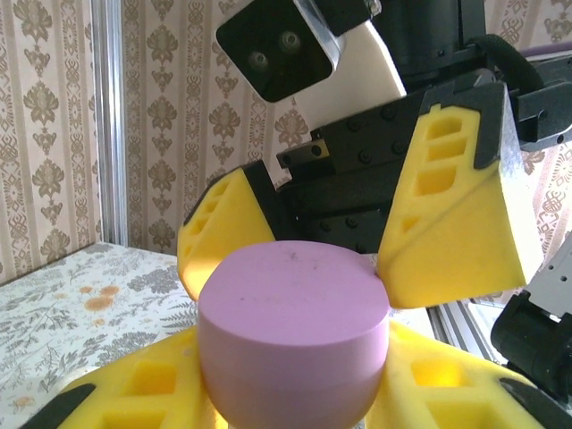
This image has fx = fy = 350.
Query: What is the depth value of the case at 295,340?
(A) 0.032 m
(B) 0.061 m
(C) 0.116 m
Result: (B)
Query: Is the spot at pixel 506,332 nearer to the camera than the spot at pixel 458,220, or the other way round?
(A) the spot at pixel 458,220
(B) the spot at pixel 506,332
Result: (A)
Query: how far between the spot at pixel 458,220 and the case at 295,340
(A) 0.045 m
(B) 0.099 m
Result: (A)
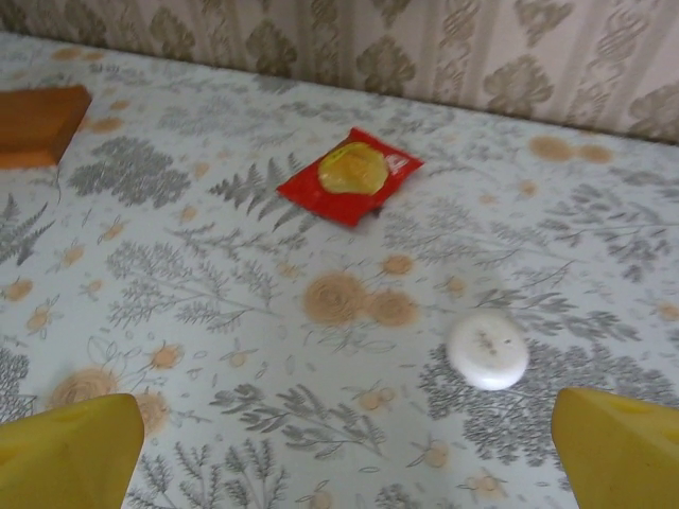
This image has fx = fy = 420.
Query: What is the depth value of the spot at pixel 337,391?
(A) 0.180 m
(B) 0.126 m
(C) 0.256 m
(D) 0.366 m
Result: (C)
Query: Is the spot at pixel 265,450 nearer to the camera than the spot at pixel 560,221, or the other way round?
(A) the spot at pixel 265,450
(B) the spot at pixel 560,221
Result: (A)
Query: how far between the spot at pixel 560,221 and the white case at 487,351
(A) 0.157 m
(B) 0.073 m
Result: (A)
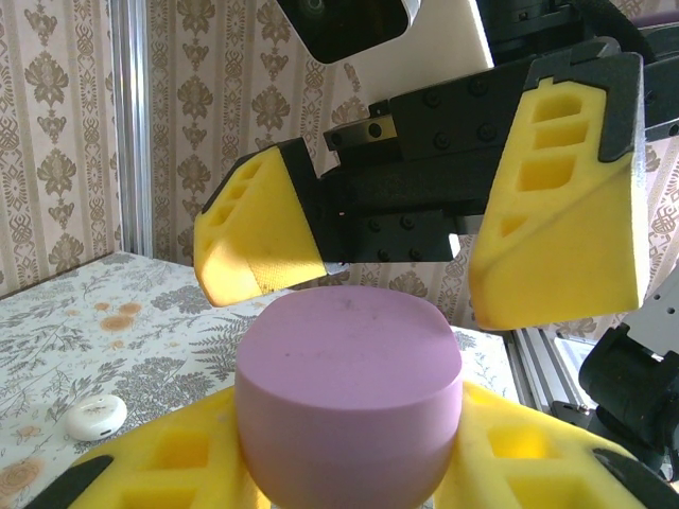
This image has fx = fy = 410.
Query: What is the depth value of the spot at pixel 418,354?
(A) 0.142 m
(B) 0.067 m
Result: (B)
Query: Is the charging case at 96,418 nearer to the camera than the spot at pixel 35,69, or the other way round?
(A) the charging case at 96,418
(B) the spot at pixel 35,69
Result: (A)
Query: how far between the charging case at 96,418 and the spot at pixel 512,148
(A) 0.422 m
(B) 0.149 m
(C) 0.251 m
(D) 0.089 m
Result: (A)
